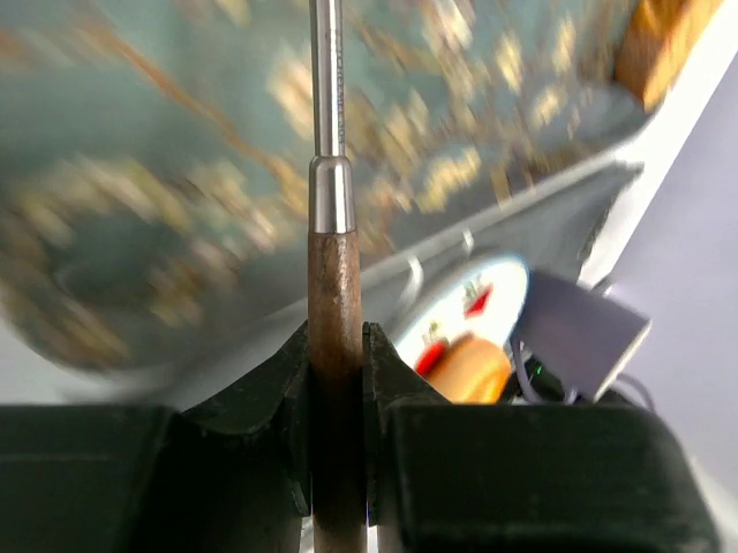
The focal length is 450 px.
> Tell me the distance from the camera to the spot at pixel (610, 95). Use millimetres.
About 312 mm from the camera.
> Tell me the distance from the camera to the spot at pixel (631, 361). Use millimetres.
About 847 mm from the camera.
> Tell me the distance from the camera to the spot at pixel (286, 357). Use millimetres.
About 109 mm from the camera.
> Tell me the distance from the camera to the spot at pixel (468, 219). Use millimetres.
About 264 mm from the camera.
